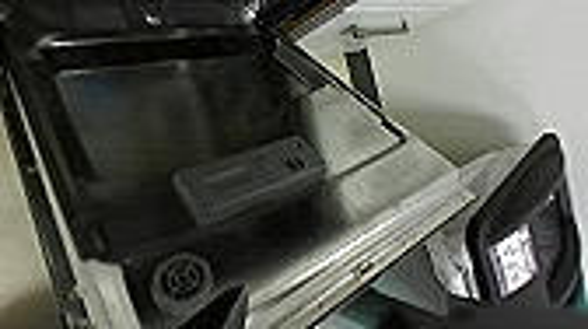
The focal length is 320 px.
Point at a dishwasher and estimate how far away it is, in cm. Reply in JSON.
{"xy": [264, 201], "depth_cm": 42.1}
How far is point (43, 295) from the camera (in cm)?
71.2
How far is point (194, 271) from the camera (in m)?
0.313
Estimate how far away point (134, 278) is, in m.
0.298
